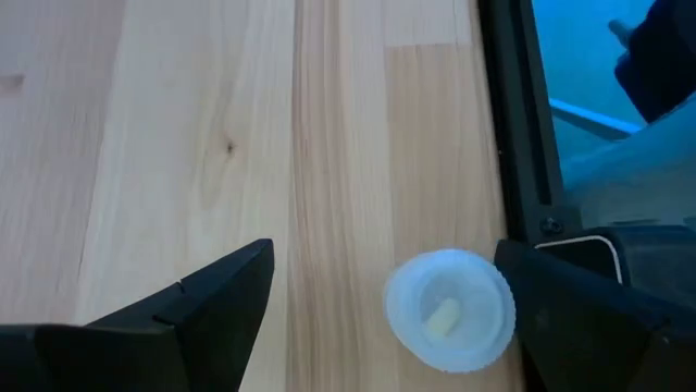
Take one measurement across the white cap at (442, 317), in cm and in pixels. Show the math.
Real size ~ 3.2 cm
Opposite edges: (407, 346), (499, 272)
Size in the image = sqrt((499 - 407)**2 + (346 - 272)**2) = 118 px
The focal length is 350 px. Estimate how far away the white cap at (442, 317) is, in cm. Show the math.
Distance from the camera = focal length * real size / size in the image = 350 * 3.2 / 118 = 9.5 cm
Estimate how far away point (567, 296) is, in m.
0.07
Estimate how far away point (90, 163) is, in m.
0.17
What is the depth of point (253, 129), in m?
0.18
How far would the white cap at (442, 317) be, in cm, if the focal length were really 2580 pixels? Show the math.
Distance from the camera = focal length * real size / size in the image = 2580 * 3.2 / 118 = 70.0 cm
